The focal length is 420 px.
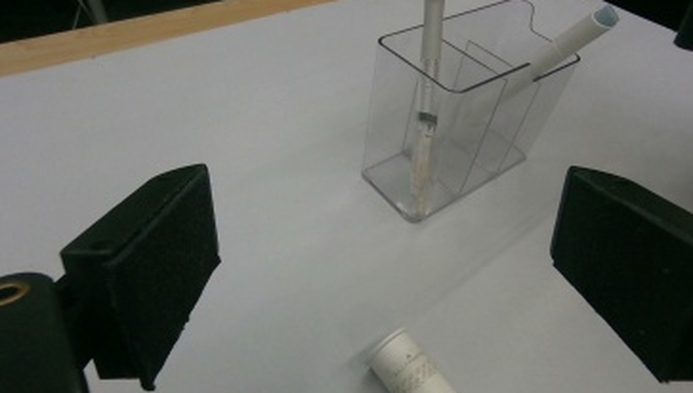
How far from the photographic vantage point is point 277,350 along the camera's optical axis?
0.692 feet

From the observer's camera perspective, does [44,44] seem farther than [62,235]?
Yes

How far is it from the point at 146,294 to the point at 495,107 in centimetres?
20.9

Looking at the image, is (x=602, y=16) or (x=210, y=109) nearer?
(x=602, y=16)

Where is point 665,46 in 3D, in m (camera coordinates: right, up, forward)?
(0.372, 0.175, 0.476)

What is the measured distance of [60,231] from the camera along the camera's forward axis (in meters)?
0.252

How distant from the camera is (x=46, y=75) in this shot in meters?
0.360

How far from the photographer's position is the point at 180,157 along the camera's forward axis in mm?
301

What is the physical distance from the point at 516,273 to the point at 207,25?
41.3cm

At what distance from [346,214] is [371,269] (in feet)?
0.148

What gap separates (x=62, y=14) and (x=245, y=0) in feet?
4.869

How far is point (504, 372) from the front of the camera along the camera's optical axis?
21.0 cm

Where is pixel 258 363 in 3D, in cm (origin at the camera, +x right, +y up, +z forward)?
(-4.4, -8.4, 20.6)

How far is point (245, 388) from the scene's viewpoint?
0.198 m

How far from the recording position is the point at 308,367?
206 mm

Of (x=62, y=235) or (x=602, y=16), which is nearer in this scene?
(x=602, y=16)

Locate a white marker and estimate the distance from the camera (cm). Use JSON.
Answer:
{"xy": [566, 39], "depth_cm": 22.6}

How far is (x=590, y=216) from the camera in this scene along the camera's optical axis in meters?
0.087
